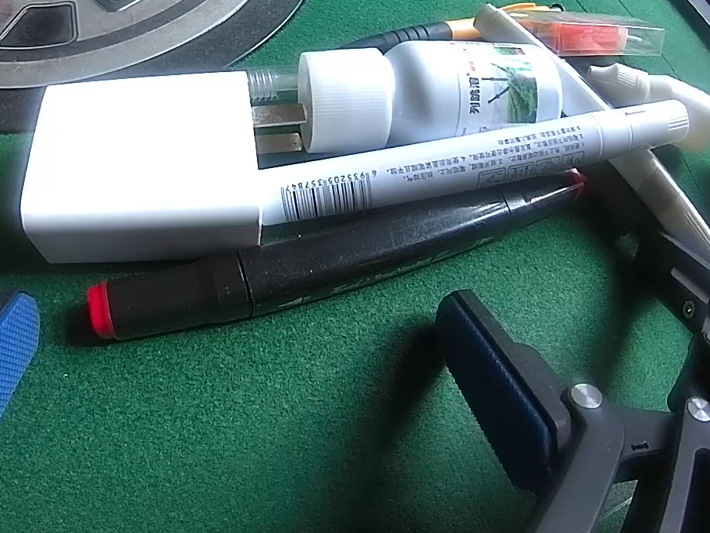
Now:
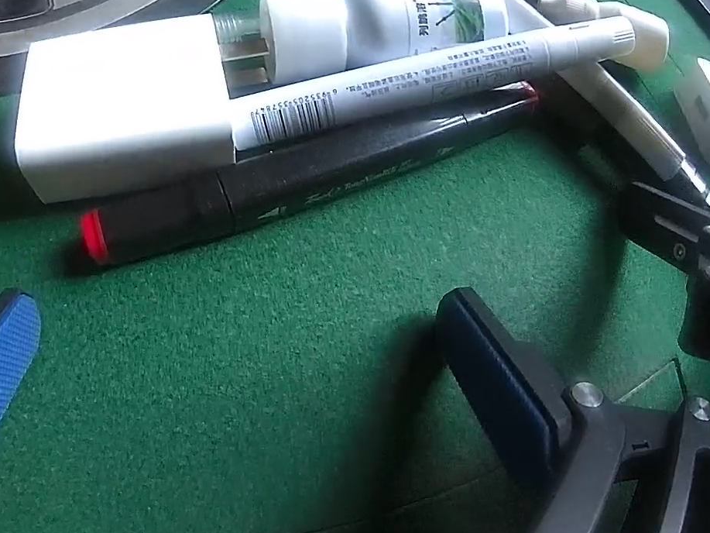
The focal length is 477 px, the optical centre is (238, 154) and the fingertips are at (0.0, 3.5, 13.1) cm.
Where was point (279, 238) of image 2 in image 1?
[299, 325]
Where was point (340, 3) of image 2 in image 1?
[387, 70]
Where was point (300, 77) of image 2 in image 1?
[338, 151]
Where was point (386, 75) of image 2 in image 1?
[431, 158]
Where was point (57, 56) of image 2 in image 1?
[75, 103]
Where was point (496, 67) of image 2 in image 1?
[548, 155]
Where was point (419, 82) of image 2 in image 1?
[465, 168]
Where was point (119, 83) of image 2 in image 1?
[140, 145]
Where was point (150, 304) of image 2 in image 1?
[155, 384]
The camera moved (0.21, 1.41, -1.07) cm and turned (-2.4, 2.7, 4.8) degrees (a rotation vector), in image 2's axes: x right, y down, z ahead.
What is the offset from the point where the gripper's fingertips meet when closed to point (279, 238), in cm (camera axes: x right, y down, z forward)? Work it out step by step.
In image 1: (299, 325)
Lens distortion: too large to triangulate
Depth by eye: about 12.5 cm
Right of the camera = (x - centre x) * depth / focal length = (279 - 238) * 12.5 / 477 = 1.1 cm
Down from the camera = (y - centre y) * depth / focal length = (238 - 154) * 12.5 / 477 = 2.2 cm
From the fingertips = (right, down, depth) - fingertips = (1.1, 2.2, 12.5) - (0.0, 3.5, 13.1) = (1.1, -1.3, -0.6) cm
Between the fingers? maybe
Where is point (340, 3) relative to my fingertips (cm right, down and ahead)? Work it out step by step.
In image 1: (387, 70)
Lens distortion: too large to triangulate
Depth by eye: about 13.6 cm
Right of the camera: about 3.1 cm
Down from the camera: about -4.5 cm
From the fingertips = (right, down, depth) - fingertips = (3.1, -4.5, 13.6) - (0.0, 3.5, 13.1) = (3.1, -8.0, 0.5) cm
Between the fingers? no
